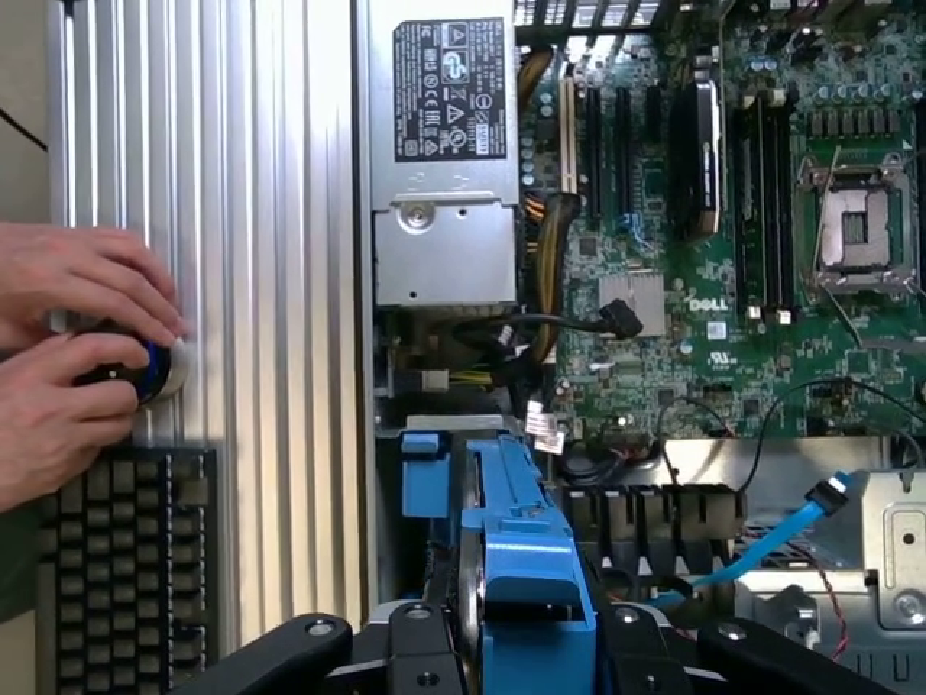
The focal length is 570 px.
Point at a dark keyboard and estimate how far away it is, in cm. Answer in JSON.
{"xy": [123, 616], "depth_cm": 39.7}
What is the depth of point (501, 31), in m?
0.255
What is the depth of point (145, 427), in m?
0.434
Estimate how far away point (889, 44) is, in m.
0.392
